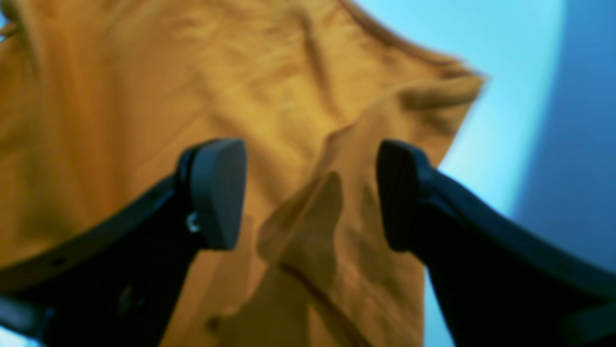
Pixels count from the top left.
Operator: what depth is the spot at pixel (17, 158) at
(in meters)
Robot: I'd estimate 0.140 meters.
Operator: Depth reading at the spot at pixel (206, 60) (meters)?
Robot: That's 0.169 meters.
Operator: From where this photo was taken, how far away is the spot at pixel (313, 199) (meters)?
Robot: It's 0.151 meters away.
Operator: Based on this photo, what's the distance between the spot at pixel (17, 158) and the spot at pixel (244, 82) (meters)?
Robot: Looks like 0.130 meters.
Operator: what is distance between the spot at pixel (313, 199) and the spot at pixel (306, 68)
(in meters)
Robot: Straight line: 0.096 meters.
